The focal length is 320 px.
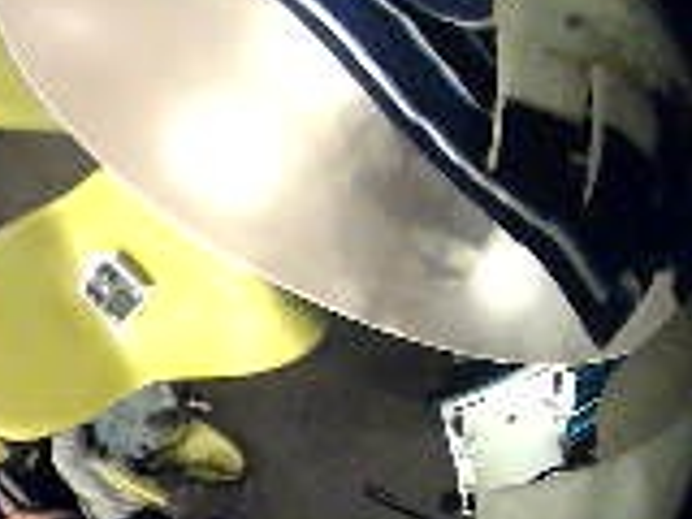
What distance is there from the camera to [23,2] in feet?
0.44

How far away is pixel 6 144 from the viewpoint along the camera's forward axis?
864 millimetres

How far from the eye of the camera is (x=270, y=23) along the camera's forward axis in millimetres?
168

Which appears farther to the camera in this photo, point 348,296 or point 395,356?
point 395,356

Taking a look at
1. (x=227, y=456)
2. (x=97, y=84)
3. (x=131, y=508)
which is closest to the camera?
(x=97, y=84)

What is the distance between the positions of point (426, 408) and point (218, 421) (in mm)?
875

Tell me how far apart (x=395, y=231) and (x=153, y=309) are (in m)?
0.58

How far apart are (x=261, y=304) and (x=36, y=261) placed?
492mm

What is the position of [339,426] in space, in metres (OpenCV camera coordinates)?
(0.024, 0.655, 1.293)

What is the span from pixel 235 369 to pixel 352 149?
21.41 inches

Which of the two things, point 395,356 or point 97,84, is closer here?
point 97,84

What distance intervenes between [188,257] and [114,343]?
12.72 inches

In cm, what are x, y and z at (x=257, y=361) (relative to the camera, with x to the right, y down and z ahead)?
(-15.5, 19.5, 59.9)

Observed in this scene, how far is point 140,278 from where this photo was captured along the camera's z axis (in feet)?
1.81

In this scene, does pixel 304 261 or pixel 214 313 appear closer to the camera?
pixel 304 261

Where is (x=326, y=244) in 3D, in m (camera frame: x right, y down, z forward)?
(-0.012, -0.009, 0.210)

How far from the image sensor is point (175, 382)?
3.977ft

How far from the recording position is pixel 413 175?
19.7cm

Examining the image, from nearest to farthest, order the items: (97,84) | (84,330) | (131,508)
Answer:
(97,84) < (84,330) < (131,508)

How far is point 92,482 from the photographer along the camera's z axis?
0.75 m

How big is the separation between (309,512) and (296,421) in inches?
26.11

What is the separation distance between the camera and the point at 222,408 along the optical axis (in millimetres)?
1284

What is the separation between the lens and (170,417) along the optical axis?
1030mm
